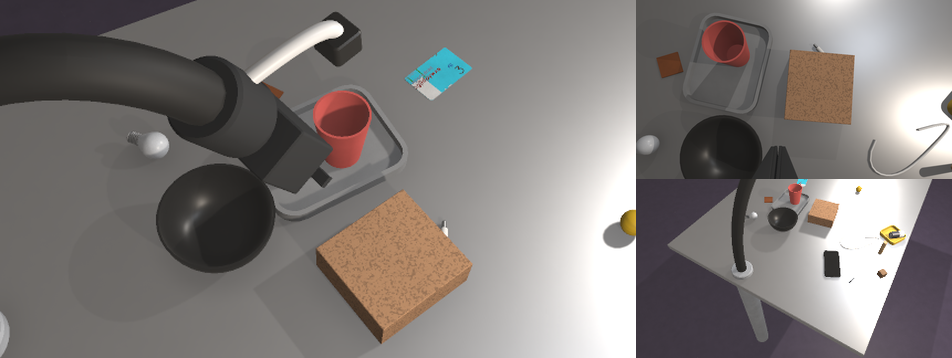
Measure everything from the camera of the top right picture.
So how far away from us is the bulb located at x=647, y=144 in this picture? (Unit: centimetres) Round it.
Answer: 34 centimetres
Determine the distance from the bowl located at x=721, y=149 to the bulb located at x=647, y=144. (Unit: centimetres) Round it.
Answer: 13 centimetres
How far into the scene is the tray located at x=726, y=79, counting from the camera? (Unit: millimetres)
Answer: 390 millimetres
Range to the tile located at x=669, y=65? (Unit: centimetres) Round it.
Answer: 39 centimetres
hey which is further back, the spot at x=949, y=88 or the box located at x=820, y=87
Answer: The spot at x=949, y=88
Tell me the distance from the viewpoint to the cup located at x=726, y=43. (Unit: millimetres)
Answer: 373 millimetres
